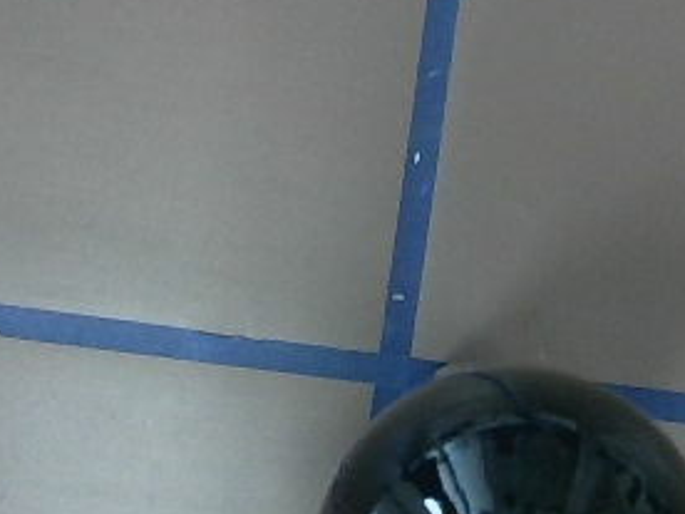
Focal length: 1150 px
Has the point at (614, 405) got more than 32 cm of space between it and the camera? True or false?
false

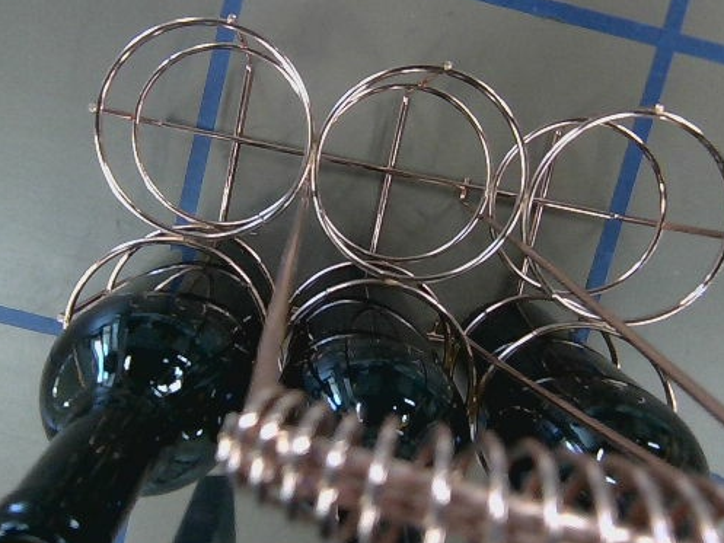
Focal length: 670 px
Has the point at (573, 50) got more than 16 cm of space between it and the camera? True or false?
true

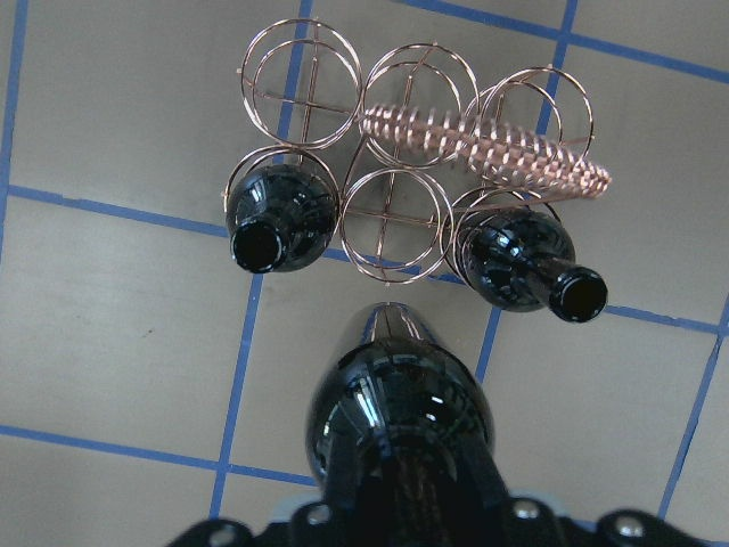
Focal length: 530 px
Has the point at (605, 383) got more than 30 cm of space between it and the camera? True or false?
true

